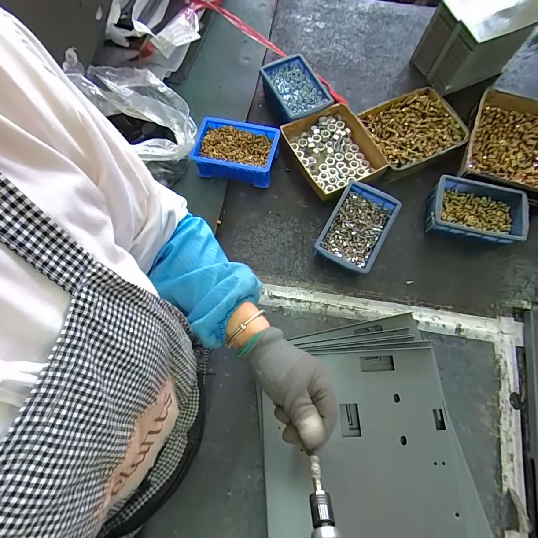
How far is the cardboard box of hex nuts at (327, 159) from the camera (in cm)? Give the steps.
Edges: (298, 119), (339, 194)
Actual size ~ 15.7 cm
Size in pixels = sqrt((339 - 298)**2 + (194 - 119)**2) = 85 px
Focal length ~ 290 px
Depth = focal length * actual size / size in pixels = 290 * 15.7 / 85 = 53.6 cm
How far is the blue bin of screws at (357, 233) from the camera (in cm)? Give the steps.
Edges: (376, 189), (338, 265)
Actual size ~ 14.4 cm
Size in pixels = sqrt((376 - 338)**2 + (265 - 189)**2) = 85 px
Depth = focal length * actual size / size in pixels = 290 * 14.4 / 85 = 49.1 cm
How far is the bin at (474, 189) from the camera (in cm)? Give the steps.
Edges: (426, 202), (529, 218)
Actual size ~ 17.7 cm
Size in pixels = sqrt((529 - 426)**2 + (218 - 202)**2) = 104 px
Depth = focal length * actual size / size in pixels = 290 * 17.7 / 104 = 49.4 cm
